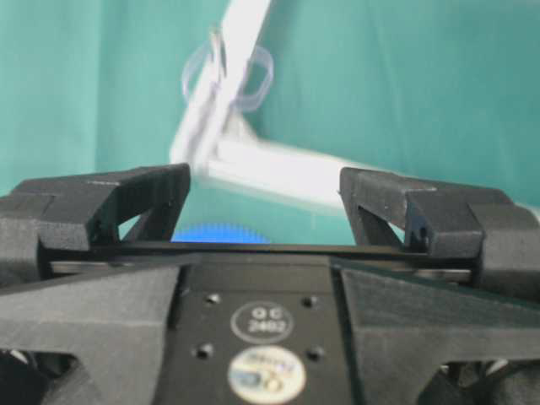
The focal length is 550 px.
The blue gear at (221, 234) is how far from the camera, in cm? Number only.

37.0

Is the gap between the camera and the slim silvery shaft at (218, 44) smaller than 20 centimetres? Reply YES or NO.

NO

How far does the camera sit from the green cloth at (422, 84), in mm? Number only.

413

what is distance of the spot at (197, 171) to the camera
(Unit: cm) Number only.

38.1

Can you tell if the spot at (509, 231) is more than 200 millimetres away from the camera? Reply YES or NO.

NO

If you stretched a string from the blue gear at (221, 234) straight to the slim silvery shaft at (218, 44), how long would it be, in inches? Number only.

5.5

